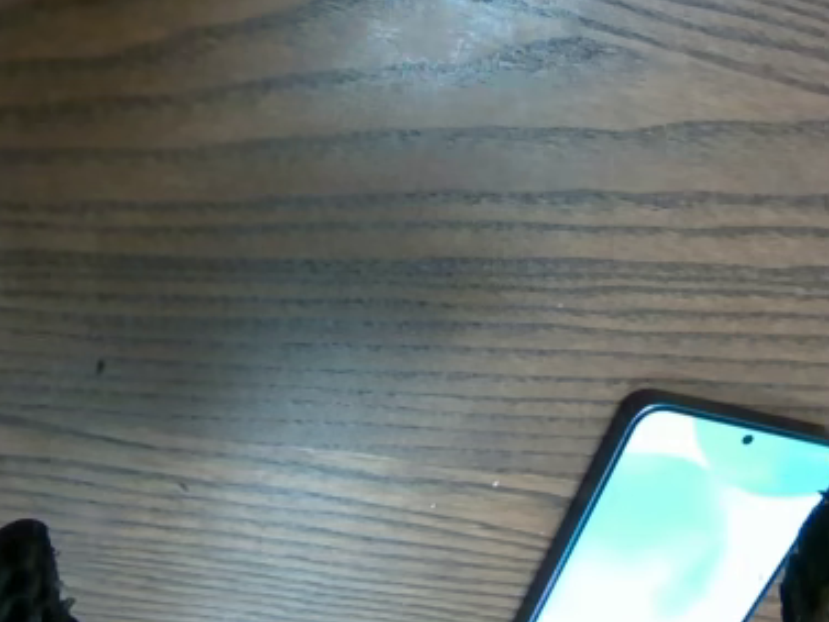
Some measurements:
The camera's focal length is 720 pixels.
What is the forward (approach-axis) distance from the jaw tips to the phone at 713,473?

approximately 3.8 inches

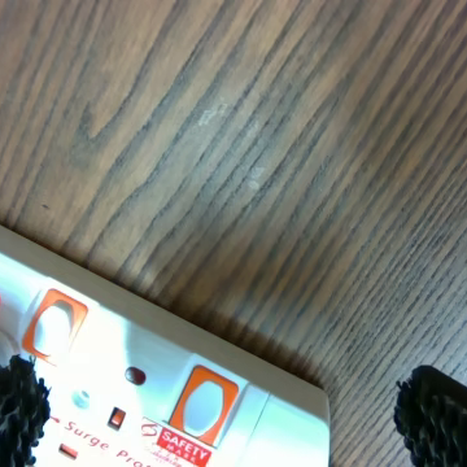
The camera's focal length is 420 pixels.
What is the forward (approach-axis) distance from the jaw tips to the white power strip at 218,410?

approximately 0.9 inches

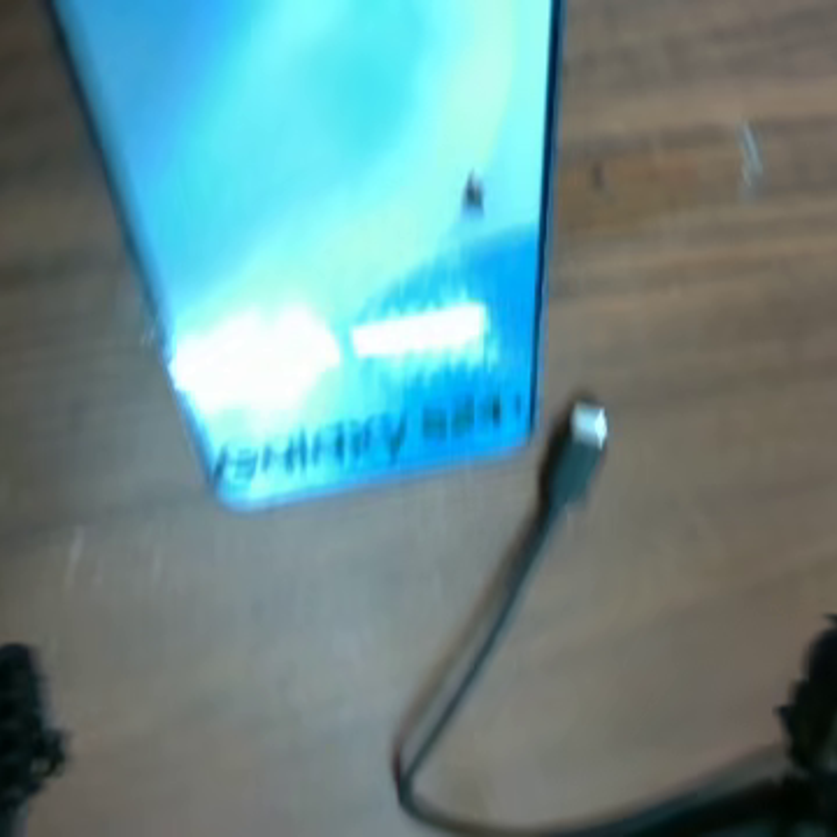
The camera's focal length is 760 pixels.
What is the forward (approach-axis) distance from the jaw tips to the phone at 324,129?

approximately 2.2 inches

